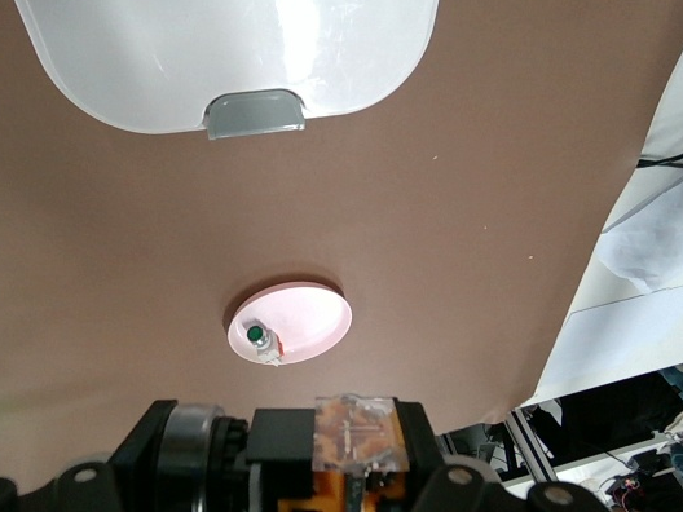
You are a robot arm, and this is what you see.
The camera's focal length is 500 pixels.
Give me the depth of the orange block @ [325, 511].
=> About 11.6cm.
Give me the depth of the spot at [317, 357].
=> About 84.4cm.
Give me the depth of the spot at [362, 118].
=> About 52.9cm.
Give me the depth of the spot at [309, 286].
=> About 68.9cm.
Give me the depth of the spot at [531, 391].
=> About 118.5cm.
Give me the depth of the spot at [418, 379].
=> About 99.6cm.
